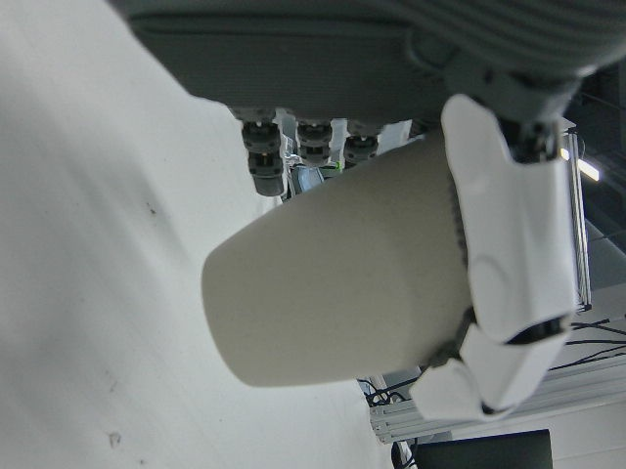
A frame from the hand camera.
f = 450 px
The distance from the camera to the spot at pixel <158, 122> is 33.7 cm.
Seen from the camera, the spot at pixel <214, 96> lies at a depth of 9.0 cm.
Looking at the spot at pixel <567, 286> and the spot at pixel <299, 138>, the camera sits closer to the spot at pixel <567, 286>.
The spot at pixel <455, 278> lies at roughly 10.4 cm from the camera.
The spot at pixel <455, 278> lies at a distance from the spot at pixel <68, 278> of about 17.9 cm.
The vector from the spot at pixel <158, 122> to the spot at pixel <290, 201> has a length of 24.5 cm.
